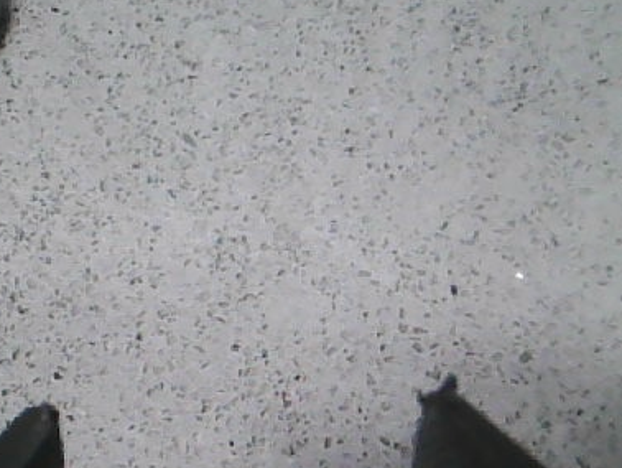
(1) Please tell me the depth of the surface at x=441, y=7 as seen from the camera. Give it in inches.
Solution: roughly 11.2 inches
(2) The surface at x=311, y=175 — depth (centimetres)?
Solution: roughly 26.3 centimetres
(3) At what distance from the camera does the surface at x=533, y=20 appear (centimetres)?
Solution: roughly 28.0 centimetres
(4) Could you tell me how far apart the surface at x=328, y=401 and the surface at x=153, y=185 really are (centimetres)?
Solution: roughly 9.2 centimetres
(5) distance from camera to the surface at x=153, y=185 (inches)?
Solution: roughly 10.5 inches
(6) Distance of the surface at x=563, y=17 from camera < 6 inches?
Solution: no
